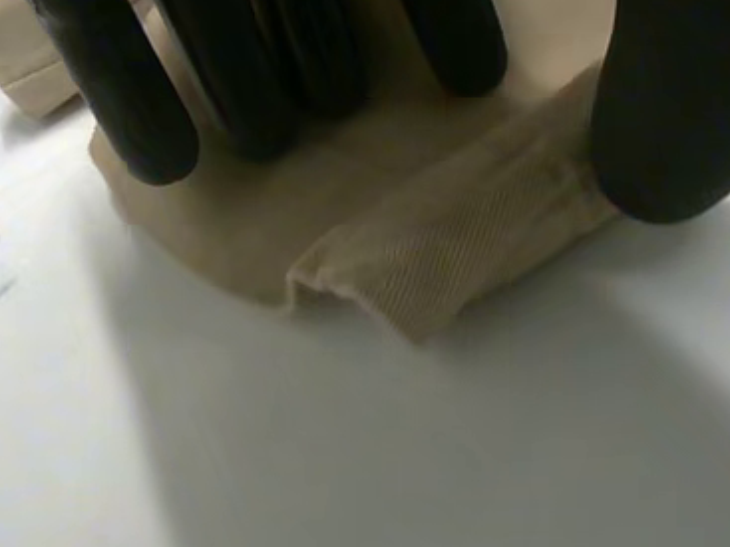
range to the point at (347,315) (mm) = 134
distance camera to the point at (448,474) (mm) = 108
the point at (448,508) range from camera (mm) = 104
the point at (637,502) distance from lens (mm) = 97
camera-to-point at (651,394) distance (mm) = 106
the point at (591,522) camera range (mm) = 98
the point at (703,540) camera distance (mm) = 92
